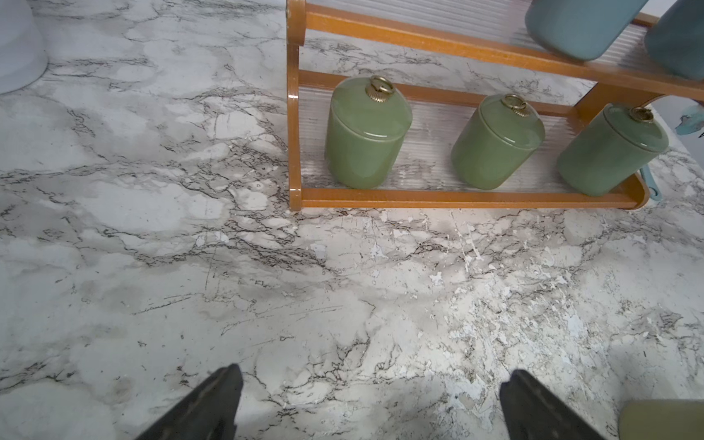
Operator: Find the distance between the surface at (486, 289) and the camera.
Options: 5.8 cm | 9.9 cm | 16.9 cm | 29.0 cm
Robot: 29.0 cm
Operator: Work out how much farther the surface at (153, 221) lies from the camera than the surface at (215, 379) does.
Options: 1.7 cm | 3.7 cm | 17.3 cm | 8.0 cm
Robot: 17.3 cm
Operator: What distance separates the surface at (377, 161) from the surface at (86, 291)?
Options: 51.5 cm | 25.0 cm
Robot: 25.0 cm
